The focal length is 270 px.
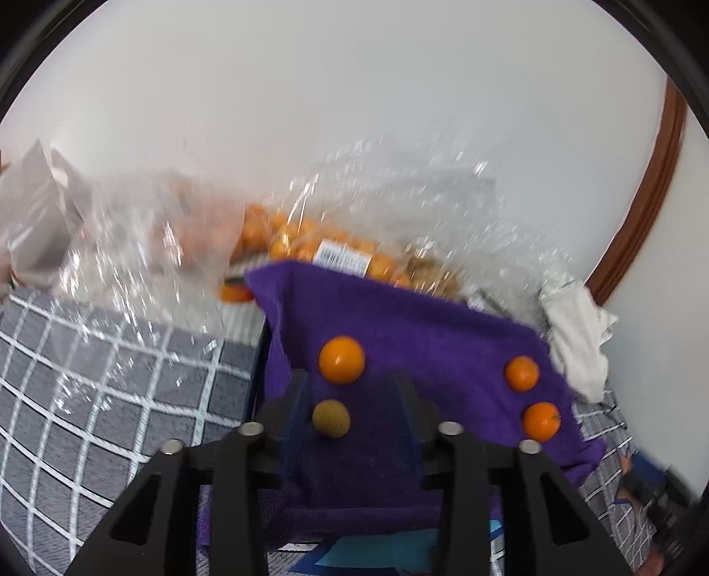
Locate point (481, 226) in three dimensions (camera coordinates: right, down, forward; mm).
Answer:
(186, -115, 342)

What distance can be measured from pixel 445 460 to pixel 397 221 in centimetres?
30.1

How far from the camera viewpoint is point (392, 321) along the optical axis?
0.267 m

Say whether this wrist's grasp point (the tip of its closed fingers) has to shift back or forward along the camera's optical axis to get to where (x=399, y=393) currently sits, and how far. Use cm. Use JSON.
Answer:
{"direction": "back", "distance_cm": 3.3}

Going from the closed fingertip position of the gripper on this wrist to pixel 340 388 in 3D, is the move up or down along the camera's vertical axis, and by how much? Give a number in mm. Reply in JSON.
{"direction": "down", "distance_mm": 26}

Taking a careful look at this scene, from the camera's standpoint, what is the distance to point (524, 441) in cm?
6.6

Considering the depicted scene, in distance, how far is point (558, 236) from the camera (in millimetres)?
411

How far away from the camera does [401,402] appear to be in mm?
93

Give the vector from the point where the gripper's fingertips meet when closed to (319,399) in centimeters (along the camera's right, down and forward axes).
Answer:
(-2.1, 3.1, 5.5)

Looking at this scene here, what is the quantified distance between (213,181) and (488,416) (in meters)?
0.428

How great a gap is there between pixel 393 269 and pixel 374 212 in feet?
0.244

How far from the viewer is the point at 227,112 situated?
25.1cm

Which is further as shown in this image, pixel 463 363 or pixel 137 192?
pixel 463 363

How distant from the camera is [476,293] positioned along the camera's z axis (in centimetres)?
31.7

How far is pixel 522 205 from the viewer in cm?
36.9

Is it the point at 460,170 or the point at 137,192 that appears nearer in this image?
the point at 137,192

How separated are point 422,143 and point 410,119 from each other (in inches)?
1.45

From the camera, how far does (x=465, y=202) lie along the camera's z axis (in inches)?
13.21

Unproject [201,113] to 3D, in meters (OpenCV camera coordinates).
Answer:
(-0.189, -0.249, 0.243)

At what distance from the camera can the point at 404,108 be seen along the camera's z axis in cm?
27.2

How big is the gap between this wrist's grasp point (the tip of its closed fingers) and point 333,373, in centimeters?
6.1

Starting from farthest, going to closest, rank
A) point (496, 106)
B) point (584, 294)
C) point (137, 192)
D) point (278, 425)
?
point (584, 294) → point (496, 106) → point (137, 192) → point (278, 425)

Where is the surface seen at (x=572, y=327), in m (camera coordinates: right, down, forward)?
(0.341, 0.030, 0.315)

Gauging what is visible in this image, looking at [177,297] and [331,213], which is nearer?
[177,297]

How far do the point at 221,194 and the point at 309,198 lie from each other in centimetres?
10.1

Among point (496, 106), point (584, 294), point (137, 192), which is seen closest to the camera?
point (137, 192)

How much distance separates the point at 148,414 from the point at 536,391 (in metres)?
0.385
